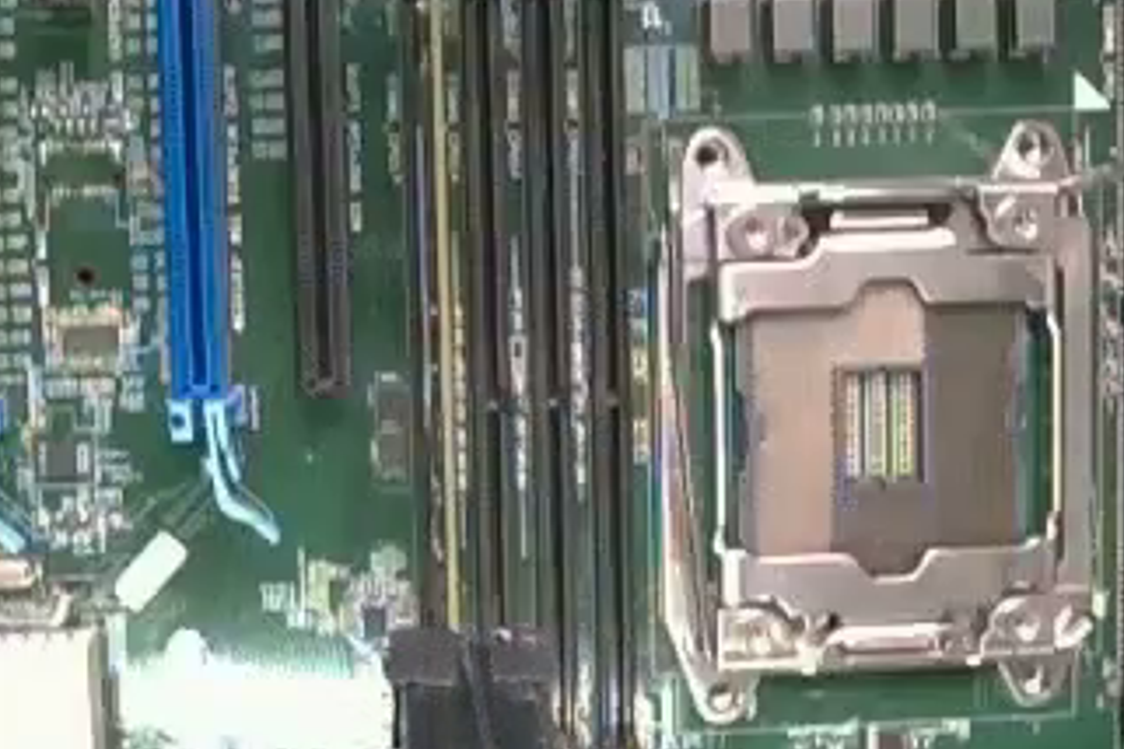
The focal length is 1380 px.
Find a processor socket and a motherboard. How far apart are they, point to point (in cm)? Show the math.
Processor socket: at (873, 337), depth ≈ 23.7 cm
Motherboard: at (428, 110), depth ≈ 23.4 cm
Gap in the image plane ≈ 8.6 cm
Depth gap = 23.7 − 23.4 = 0.3 cm
Total distance = √(gap in the image plane² + depth gap²) = √(8.6² + 0.3²) = 8.6 cm
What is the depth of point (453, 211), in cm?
23.5
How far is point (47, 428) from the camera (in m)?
0.236
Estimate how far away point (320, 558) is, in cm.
23.8
